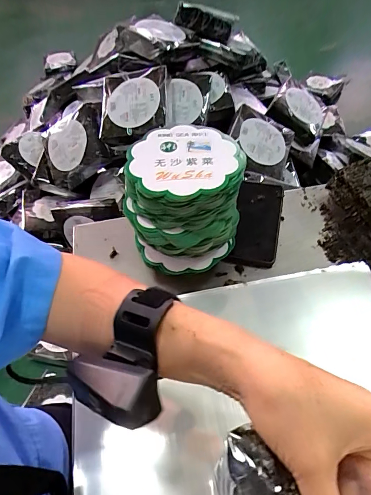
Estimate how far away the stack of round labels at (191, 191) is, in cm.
48.1
